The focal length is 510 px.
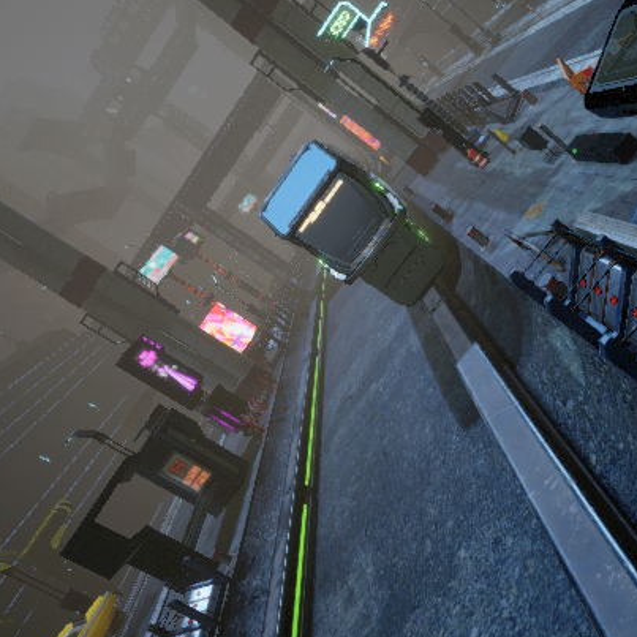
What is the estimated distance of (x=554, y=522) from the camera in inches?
228

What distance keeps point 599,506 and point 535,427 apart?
1268 millimetres

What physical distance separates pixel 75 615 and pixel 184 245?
74.3ft

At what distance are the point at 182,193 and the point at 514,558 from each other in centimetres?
4054

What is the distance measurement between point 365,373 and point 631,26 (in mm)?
12273

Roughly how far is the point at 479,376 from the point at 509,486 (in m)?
1.92

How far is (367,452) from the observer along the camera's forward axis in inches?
526

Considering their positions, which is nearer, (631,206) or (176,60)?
(631,206)

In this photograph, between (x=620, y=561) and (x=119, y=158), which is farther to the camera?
(x=119, y=158)

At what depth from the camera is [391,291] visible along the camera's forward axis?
1400cm

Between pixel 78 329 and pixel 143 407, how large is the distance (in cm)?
3730

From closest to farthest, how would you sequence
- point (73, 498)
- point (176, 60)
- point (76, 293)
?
point (76, 293) < point (73, 498) < point (176, 60)

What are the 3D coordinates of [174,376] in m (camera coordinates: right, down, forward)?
(-5.79, 2.28, 21.78)

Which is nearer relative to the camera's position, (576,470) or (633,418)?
(633,418)

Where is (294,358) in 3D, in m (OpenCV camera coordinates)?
(-1.07, 1.89, 26.27)

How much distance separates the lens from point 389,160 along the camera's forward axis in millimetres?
35757

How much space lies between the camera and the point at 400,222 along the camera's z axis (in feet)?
42.8

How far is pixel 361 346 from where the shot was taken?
19406mm

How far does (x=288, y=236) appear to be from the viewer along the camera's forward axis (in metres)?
13.5

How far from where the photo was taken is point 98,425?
122 feet

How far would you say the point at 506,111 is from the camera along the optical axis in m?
15.2

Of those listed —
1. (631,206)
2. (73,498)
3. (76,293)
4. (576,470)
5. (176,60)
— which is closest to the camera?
(576,470)

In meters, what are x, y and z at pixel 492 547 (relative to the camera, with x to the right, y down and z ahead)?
(2.59, 3.33, 7.53)
